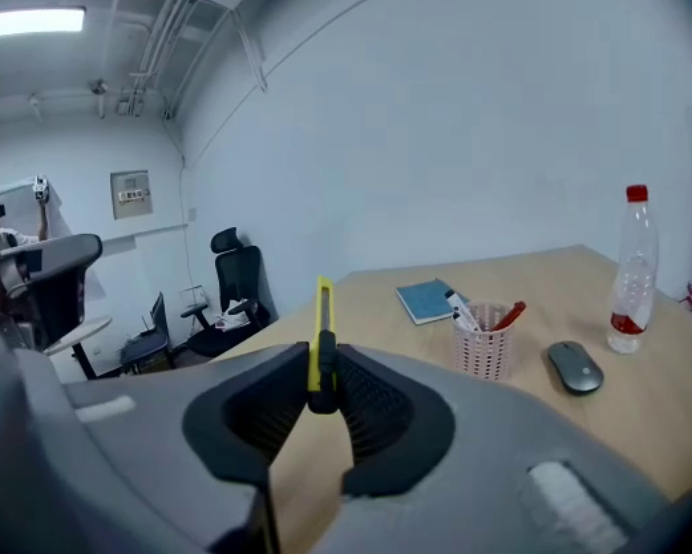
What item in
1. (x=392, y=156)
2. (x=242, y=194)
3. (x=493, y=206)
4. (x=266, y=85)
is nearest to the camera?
(x=493, y=206)

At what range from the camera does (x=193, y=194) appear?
1.755 metres

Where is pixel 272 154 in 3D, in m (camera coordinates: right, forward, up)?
(-0.444, 1.047, 0.751)

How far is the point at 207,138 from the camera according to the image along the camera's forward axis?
1.340 m

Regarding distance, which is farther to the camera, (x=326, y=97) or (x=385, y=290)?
(x=326, y=97)

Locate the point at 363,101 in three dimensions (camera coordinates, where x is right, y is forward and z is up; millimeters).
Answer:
(96, 695, 768)

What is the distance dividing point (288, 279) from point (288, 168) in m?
0.725

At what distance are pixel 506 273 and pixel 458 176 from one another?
386 millimetres

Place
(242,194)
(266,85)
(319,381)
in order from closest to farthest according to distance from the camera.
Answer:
(319,381) < (266,85) < (242,194)

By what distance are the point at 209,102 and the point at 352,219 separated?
1.834m

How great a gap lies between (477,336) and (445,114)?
790 millimetres

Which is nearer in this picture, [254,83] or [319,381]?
[319,381]

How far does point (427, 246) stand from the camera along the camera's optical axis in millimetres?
815

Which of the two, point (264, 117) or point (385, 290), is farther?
point (264, 117)

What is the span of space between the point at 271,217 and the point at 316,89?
81.6 cm

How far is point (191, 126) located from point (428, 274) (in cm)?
260.1

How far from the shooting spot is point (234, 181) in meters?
1.319

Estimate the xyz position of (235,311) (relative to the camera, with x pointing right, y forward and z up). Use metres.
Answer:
(-0.636, 1.076, -0.216)

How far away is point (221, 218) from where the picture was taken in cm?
156.9

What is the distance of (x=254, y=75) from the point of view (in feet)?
2.879

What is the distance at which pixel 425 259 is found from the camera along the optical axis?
0.836 metres

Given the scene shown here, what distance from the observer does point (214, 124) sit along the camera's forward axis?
1231 millimetres

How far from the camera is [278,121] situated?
37.03 inches
